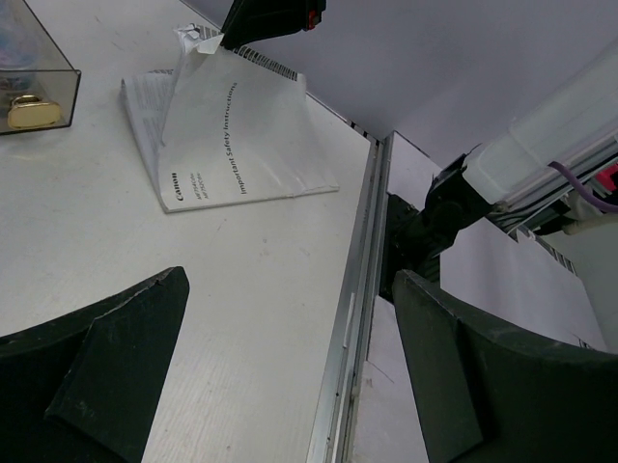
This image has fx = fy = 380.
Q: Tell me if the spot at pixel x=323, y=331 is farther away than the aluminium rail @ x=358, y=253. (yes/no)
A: No
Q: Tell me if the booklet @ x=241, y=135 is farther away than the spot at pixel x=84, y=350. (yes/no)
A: Yes
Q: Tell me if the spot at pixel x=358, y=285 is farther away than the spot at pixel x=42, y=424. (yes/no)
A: Yes
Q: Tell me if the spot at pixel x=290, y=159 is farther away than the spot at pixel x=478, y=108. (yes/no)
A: No
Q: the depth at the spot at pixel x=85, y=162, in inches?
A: 13.6
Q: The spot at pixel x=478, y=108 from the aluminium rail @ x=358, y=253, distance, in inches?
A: 15.3
